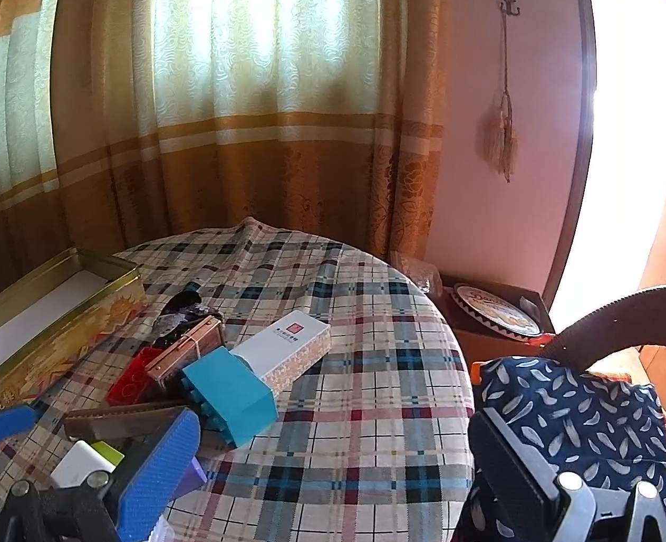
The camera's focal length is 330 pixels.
Prompt: How far is the surface at (526, 246) from me, looking through this camera?
A: 35.0cm
B: 130.2cm
C: 84.0cm
D: 54.2cm
Response: C

Prompt: Let me know the depth of the surface at (333, 239).
A: 78.0cm
B: 35.8cm
Response: A

Prompt: How far into the scene is the surface at (106, 94), counting from the camera?
A: 226.4cm
B: 30.4cm
C: 116.0cm
D: 59.4cm
Response: D

Prompt: Depth-wise, how much farther is the surface at (137, 360) than the surface at (495, 418)?
A: 9.2cm
B: 14.0cm
C: 21.4cm
Response: B

Prompt: How far from the camera would you say the surface at (547, 390) is?
A: 61.5cm
B: 132.2cm
C: 284.2cm
D: 28.6cm
Response: D

Prompt: What is the depth value of the surface at (565, 455)?
A: 21.5cm
B: 7.7cm
C: 12.9cm
Response: A

Prompt: Give an estimate of the distance between the surface at (565, 455) and the surface at (137, 360).
A: 77.1cm
B: 40.5cm
Response: B

Prompt: How far is it from the surface at (333, 239) over to the surface at (526, 246)?
A: 113.3cm
B: 57.3cm
C: 29.0cm
Response: B

